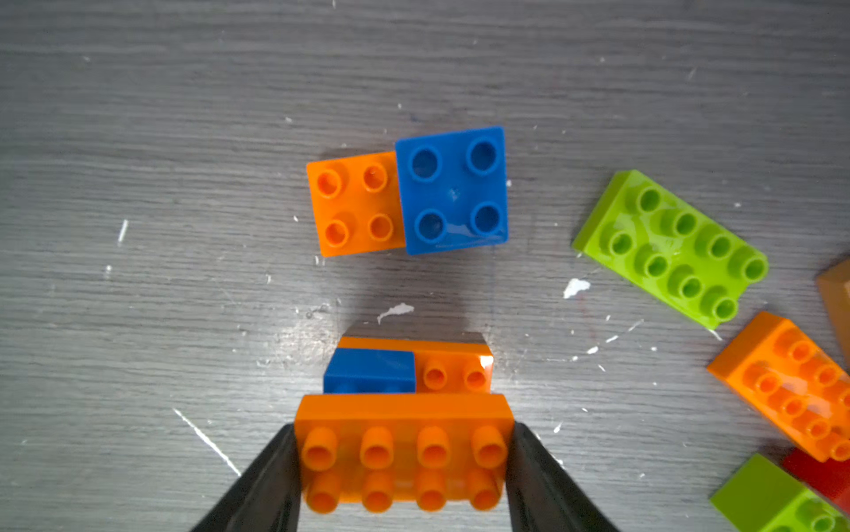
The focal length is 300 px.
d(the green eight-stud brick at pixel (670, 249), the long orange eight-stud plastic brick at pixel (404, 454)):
113 millimetres
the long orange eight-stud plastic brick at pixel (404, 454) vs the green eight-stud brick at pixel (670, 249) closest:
the long orange eight-stud plastic brick
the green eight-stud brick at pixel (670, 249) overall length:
63 millimetres
